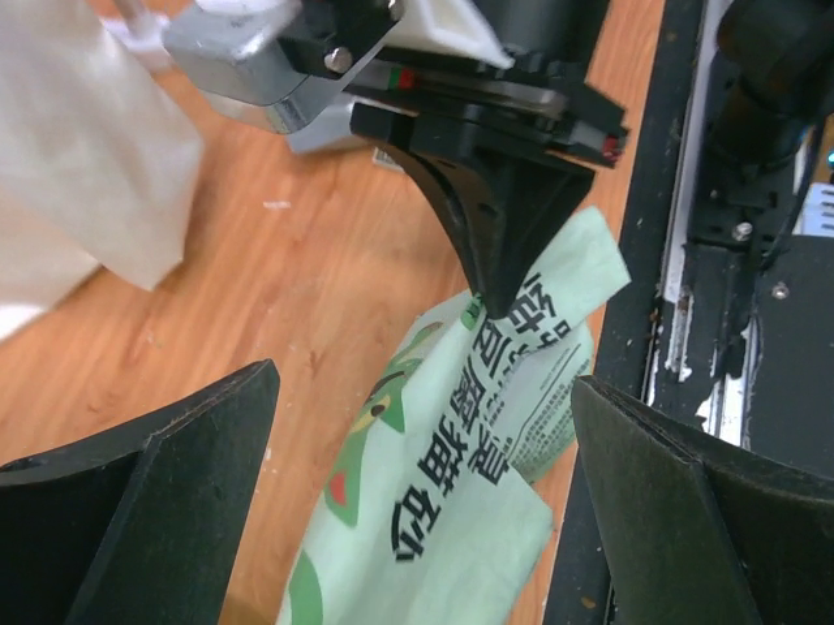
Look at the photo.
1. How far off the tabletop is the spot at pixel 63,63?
169 mm.
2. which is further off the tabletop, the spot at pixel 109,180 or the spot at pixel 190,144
The spot at pixel 109,180.
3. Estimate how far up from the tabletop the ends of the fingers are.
219 mm.
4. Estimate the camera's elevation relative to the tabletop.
363 mm.
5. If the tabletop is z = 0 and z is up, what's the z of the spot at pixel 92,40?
162 mm.
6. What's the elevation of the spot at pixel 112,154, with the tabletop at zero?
129 mm.
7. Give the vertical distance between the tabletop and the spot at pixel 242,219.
0 mm.
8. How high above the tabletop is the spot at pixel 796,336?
0 mm.
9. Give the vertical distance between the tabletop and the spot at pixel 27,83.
187 mm.
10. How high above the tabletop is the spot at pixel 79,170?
141 mm.
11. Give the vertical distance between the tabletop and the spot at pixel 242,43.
295 mm.
